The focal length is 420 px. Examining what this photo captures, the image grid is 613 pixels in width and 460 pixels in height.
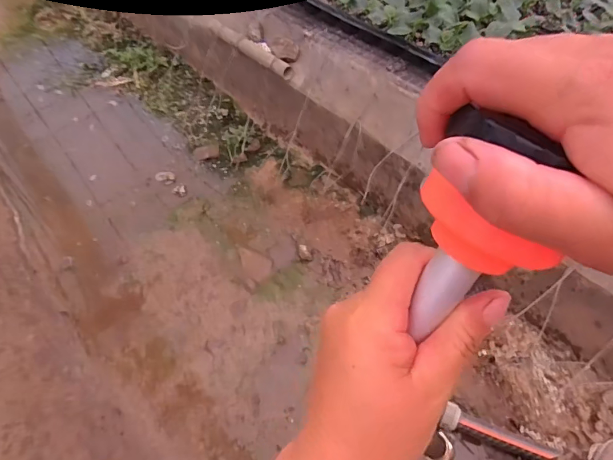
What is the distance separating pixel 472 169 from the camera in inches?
4.76

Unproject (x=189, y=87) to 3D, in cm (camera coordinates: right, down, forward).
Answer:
(-36.3, -44.1, 130.2)

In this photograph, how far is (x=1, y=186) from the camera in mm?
1068

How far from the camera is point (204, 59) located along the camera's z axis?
1.228 meters

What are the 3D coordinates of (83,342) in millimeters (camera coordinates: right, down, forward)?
(-419, 212, 790)

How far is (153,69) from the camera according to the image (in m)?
1.349

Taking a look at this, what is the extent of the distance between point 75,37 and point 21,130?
508 millimetres

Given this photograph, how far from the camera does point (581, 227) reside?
110mm

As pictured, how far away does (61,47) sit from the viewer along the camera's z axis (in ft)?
4.987

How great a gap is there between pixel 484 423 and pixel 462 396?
50 mm

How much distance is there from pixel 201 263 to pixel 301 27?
58.5cm

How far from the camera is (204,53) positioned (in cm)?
121.8

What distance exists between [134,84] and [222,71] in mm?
352

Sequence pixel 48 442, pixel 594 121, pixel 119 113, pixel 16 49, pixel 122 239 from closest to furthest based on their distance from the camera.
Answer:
1. pixel 594 121
2. pixel 48 442
3. pixel 122 239
4. pixel 119 113
5. pixel 16 49

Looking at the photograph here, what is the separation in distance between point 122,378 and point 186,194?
45.3 cm

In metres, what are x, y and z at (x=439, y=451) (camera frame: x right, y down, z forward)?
(0.141, 0.233, 0.444)

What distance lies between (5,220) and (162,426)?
654 mm

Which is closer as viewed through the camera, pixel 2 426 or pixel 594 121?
pixel 594 121

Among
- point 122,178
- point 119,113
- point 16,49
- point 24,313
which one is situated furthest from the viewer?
point 16,49

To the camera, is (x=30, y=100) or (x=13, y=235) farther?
(x=30, y=100)

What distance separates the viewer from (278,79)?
0.978 m

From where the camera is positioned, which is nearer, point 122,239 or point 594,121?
point 594,121

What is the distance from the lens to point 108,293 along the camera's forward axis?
86.5 cm
